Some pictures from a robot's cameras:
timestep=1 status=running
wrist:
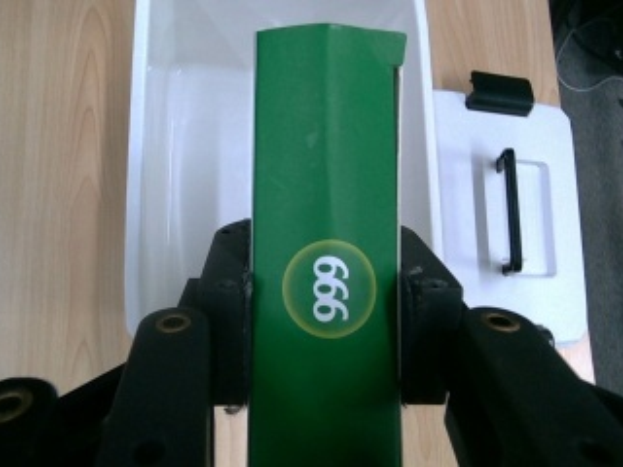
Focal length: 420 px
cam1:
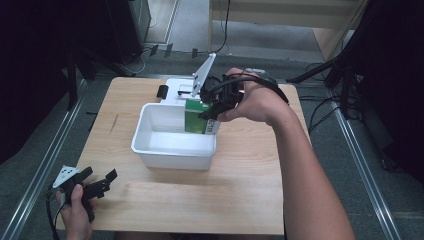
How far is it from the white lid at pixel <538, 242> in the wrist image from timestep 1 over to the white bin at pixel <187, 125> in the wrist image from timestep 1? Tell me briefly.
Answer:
Looks like 32.4 centimeters.
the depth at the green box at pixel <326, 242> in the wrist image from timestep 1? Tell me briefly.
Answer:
It's about 8.2 centimeters away.
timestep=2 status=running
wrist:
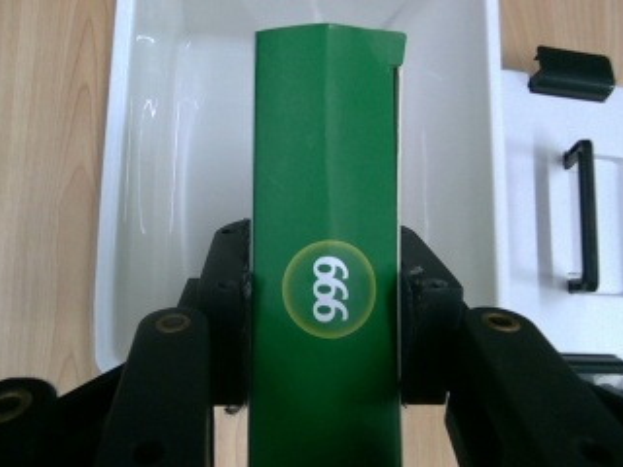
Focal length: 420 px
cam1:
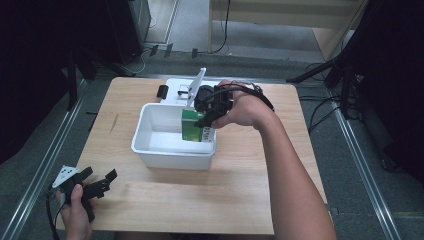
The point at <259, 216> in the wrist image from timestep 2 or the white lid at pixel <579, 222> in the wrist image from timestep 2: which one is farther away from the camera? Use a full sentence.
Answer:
The white lid at pixel <579, 222> in the wrist image from timestep 2 is the farther one.
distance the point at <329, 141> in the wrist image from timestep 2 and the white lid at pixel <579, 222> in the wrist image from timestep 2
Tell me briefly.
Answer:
Best guess: 27.1 centimeters.
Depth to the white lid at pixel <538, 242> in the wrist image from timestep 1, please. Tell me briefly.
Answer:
Close to 39.4 centimeters.
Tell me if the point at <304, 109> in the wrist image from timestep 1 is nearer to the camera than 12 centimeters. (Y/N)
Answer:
Y
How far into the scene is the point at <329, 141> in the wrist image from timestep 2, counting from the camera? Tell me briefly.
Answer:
8.4 centimeters or so.
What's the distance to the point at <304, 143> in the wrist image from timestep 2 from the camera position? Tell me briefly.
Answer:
I'd say 8.3 centimeters.
